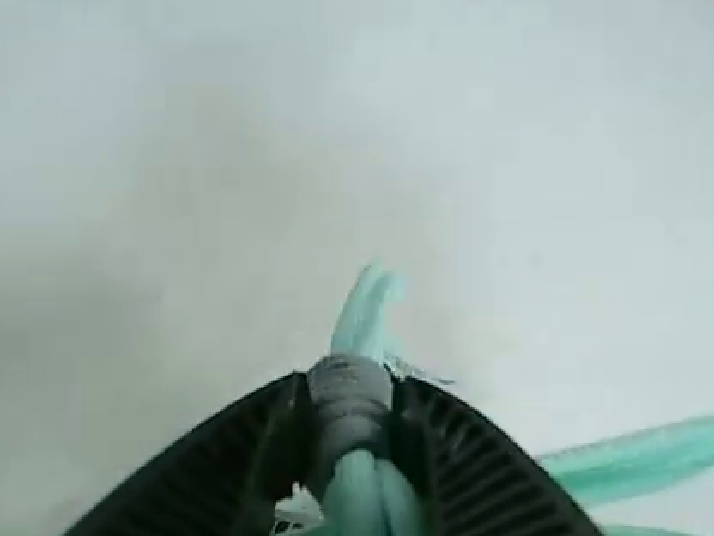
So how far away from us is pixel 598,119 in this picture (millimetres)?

393 millimetres from the camera.

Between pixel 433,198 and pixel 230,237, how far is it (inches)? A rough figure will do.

That's roughly 4 inches.

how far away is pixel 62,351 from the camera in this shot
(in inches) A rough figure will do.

About 13 inches.

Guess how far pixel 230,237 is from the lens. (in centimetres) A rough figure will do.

Around 35 centimetres.

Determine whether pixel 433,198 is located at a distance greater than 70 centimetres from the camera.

no

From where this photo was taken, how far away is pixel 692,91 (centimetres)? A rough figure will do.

40 centimetres or so.

